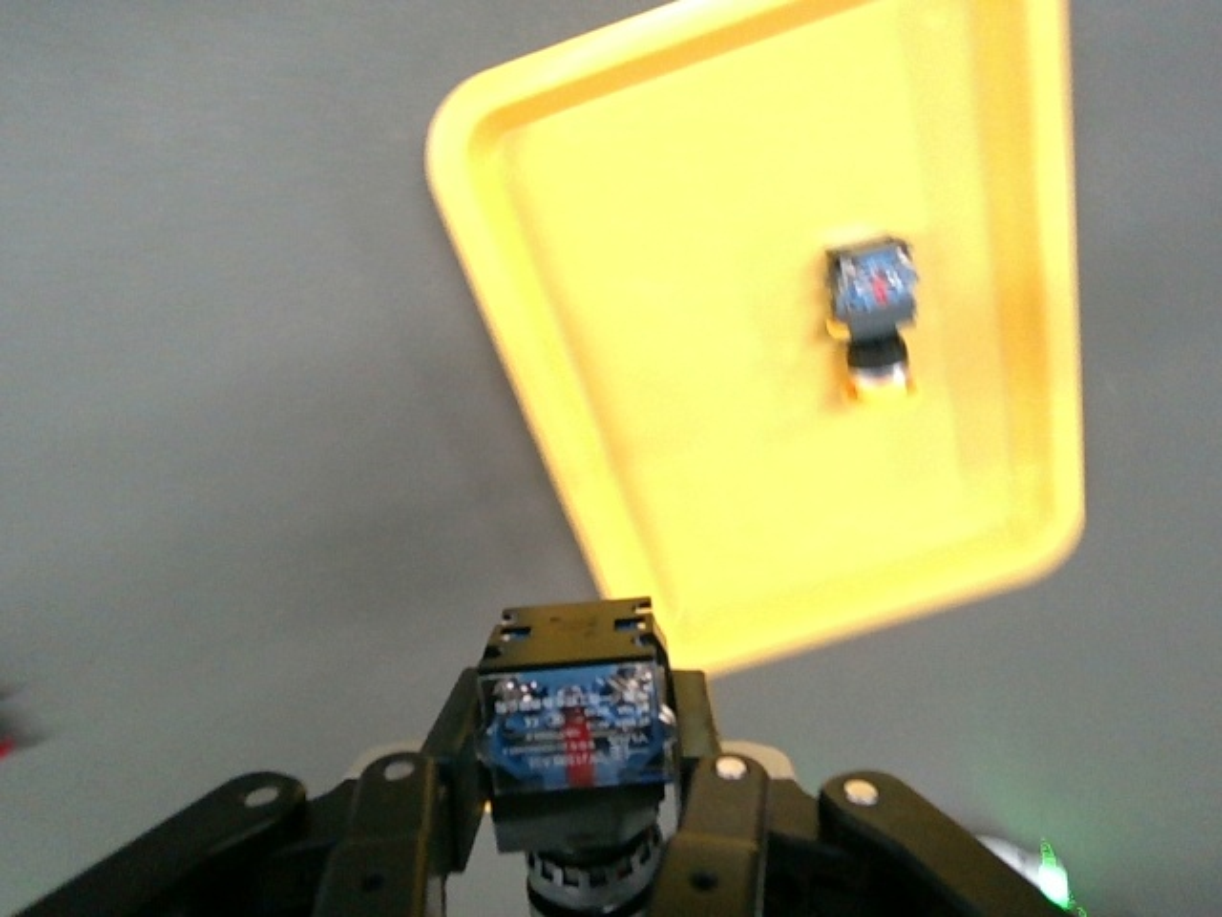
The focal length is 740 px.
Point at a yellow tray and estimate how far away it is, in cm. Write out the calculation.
Location: (646, 182)
Opposite edges: (497, 342), (1076, 322)
Apparent span = √((1076 − 497)² + (342 − 322)²) = 579 px
Real span ≈ 28.5 cm
Distance = focal length × real span / apparent span = 740 × 28.5 / 579 = 36.4 cm
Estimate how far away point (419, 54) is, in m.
0.315
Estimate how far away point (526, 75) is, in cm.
29.8
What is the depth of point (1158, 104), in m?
0.344
